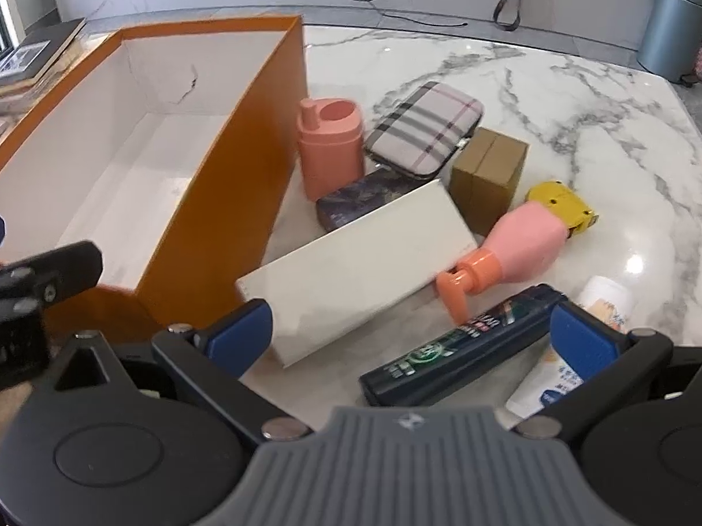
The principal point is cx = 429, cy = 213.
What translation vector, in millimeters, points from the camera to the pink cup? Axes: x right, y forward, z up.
(-63, 317, 58)
